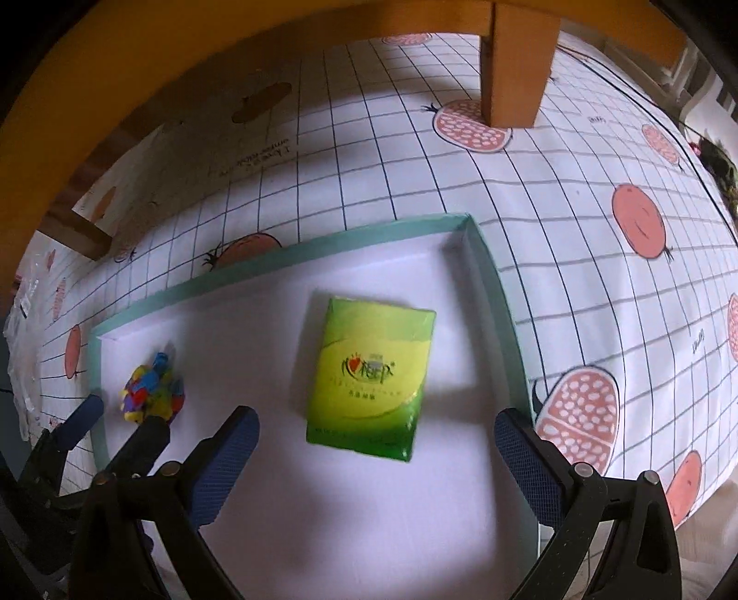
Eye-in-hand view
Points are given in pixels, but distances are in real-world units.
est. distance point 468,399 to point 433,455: 29 millimeters
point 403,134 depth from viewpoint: 162 millimeters
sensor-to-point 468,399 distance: 112 millimeters
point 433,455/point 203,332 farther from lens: Point 203,332
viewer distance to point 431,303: 125 millimeters
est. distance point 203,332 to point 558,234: 213 millimeters
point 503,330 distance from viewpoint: 108 millimeters
